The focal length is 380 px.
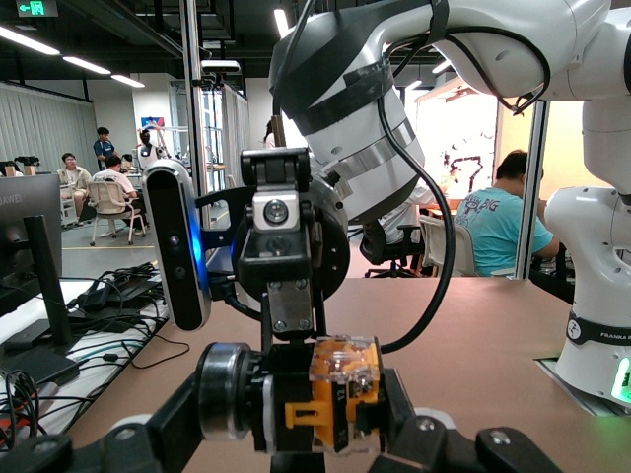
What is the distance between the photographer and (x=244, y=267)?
0.482 feet

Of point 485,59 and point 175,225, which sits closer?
point 175,225

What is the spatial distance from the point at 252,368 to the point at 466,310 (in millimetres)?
1145

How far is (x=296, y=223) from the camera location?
152 mm

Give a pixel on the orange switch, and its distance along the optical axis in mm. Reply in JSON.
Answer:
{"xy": [336, 393], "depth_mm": 124}

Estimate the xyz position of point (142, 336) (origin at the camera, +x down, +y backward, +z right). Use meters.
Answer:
(0.249, -0.988, -0.458)

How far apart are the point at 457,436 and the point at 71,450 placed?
10.9 centimetres

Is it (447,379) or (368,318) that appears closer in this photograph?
(447,379)

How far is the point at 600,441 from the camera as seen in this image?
62.6cm

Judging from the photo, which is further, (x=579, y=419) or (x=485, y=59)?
(x=579, y=419)

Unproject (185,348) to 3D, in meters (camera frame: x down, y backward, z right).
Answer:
(0.269, -0.952, -0.332)

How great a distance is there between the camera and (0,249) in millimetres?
879

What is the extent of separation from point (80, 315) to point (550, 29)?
1.192m

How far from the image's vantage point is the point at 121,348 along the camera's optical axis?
36.68 inches

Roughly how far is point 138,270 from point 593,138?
1.322 m

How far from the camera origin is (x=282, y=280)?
148 millimetres

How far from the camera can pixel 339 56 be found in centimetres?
29.1

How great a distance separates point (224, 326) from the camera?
1.076 meters
